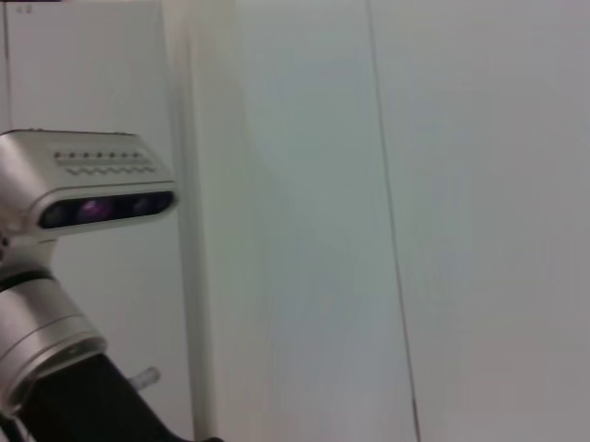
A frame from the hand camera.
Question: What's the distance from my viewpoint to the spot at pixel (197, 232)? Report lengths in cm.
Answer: 116.8 centimeters

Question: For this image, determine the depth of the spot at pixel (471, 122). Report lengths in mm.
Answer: 514 millimeters

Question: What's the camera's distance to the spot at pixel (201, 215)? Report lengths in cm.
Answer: 113.7 centimeters

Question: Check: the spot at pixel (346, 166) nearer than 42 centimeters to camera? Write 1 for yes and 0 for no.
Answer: 0

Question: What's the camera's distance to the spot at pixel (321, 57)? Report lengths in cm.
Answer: 71.7 centimeters

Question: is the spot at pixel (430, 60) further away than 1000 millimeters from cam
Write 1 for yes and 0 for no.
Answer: 0

